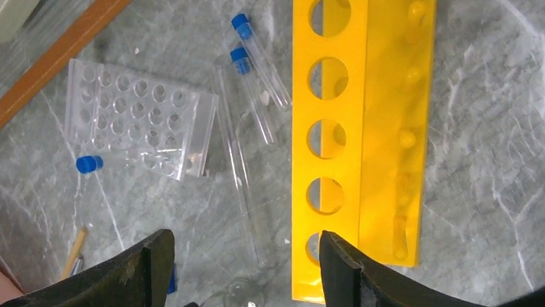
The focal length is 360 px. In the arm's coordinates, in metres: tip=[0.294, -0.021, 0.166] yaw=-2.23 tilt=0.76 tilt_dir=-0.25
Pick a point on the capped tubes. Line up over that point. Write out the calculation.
Capped tubes: pixel (253, 50)
Going straight down, the gripper lands at: (292, 206)
Error right in the image ≈ -0.058 m
Error up in the image ≈ 0.108 m
Image right, in the arm's axes = (cos(yaw), sin(yaw)) = (cos(-2.23), sin(-2.23)) = (-0.612, -0.790)
Image up, in the arm's axes = (-sin(yaw), cos(yaw)) = (0.790, -0.612)
Move = error right · image right + error up · image up = -0.058 · (-0.612, -0.790) + 0.108 · (0.790, -0.612) = (0.121, -0.020) m
Goal = tip + move = (0.294, -0.021) + (0.121, -0.020) = (0.415, -0.041) m
Length of the move = √(0.121² + (-0.020)²) = 0.123 m
Lined up to begin with (within 0.02 m)? 0.123 ≥ 0.02, so no
